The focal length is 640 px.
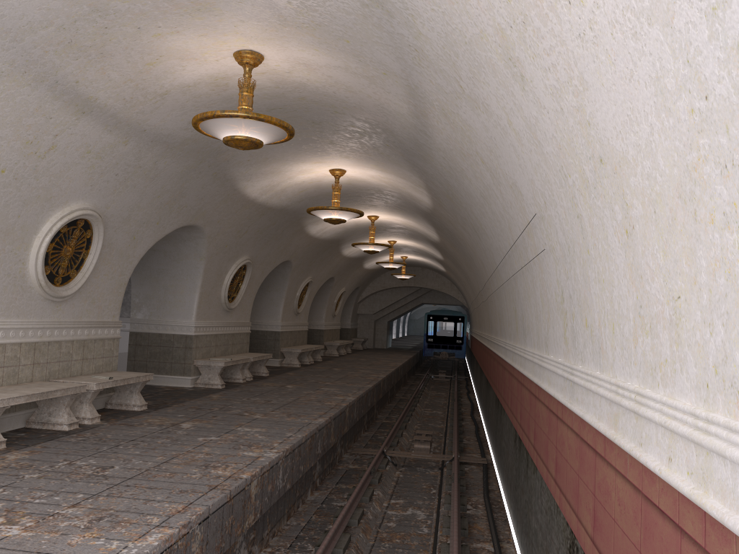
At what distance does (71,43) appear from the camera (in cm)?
555

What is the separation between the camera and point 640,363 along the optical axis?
238cm

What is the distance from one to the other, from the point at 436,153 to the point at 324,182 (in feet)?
16.9

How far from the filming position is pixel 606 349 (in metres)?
2.91

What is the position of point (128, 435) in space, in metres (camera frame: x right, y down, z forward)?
(-2.70, 1.78, 7.19)

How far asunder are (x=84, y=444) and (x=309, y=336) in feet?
57.1

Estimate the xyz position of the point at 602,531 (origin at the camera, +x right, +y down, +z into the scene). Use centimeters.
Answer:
(106, 116, 292)

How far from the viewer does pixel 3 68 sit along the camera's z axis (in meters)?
5.39

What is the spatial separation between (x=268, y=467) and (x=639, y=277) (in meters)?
4.73

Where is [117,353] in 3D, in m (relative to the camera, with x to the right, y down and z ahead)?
(-3.68, 1.11, 9.34)

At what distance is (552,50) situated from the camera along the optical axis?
260cm

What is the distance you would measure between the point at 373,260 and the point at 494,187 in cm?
1941

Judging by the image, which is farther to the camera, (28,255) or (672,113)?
(28,255)

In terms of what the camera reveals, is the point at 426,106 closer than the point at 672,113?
No

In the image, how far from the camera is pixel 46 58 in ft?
18.3

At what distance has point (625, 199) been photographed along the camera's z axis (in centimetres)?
234

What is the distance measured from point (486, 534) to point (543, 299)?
3.93 m

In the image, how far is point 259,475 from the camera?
19.5ft

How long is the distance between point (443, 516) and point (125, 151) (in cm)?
587

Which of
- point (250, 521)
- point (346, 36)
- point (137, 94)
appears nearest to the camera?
point (346, 36)

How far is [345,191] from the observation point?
13.0 meters

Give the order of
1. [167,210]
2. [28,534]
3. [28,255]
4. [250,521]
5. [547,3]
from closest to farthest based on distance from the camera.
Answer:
[547,3], [28,534], [250,521], [28,255], [167,210]
